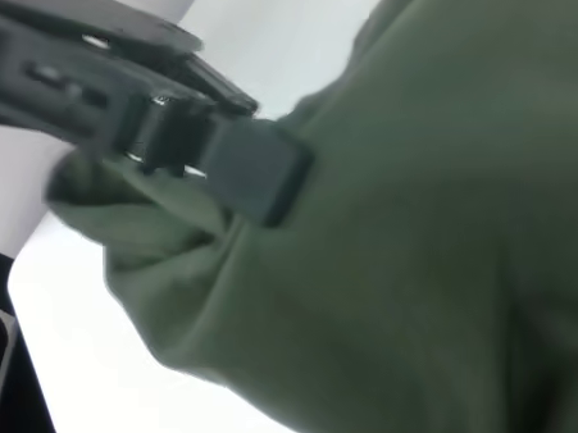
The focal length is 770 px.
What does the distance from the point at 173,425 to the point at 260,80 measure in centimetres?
22.2

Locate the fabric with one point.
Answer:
(492,259)

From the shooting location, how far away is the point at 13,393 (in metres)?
0.584

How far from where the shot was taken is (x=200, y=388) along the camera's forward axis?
0.400 meters

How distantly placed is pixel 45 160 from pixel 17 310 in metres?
0.137

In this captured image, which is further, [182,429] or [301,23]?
[301,23]

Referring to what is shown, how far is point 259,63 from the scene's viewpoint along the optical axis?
50.9 centimetres

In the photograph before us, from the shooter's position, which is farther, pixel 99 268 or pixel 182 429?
pixel 99 268

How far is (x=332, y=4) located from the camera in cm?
48.1

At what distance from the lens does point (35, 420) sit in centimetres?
58.7

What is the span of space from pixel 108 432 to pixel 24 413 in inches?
6.90

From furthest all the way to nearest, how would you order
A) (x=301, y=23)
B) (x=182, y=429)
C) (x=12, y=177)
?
(x=12, y=177), (x=301, y=23), (x=182, y=429)

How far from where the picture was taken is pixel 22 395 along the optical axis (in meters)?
0.586

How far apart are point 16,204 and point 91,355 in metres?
0.224

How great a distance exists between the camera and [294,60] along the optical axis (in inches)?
18.99

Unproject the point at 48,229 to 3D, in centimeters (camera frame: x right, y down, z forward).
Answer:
(-19.0, 1.1, 61.7)

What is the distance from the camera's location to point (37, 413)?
0.585 meters

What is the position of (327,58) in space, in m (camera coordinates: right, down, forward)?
(0.022, -0.092, 0.458)
